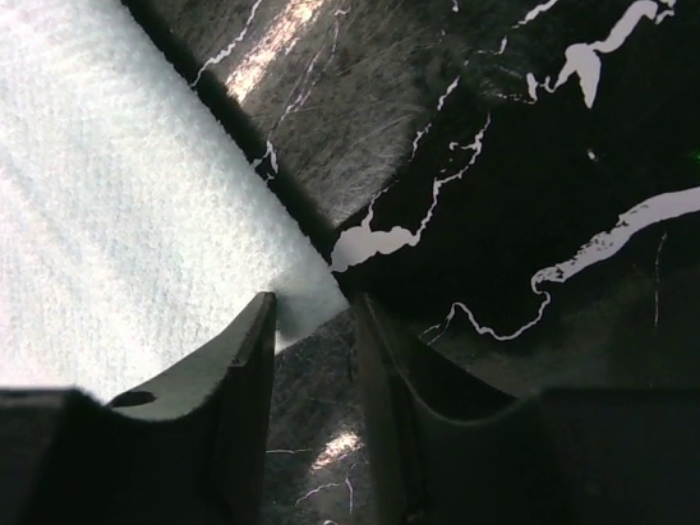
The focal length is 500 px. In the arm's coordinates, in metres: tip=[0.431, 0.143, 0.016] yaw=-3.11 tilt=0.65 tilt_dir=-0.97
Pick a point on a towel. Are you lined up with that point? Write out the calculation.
Towel: pixel (92, 228)
Spot straight below the gripper: (323, 295)
Error right in the image ≈ -0.090 m
Error up in the image ≈ 0.012 m
Image right, in the arm's axes = (cos(yaw), sin(yaw)) = (cos(-3.11), sin(-3.11)) = (-1.000, -0.032)
Image up, in the arm's axes = (-sin(yaw), cos(yaw)) = (0.032, -1.000)
Move = error right × image right + error up × image up = -0.090 × (-1.000, -0.032) + 0.012 × (0.032, -1.000) = (0.090, -0.009) m
New position = tip + move = (0.431, 0.143) + (0.090, -0.009) = (0.521, 0.134) m
Distance to move = √(0.090² + (-0.009)²) = 0.090 m
Lined up (within 0.02 m)? 0.090 ≥ 0.02, so no
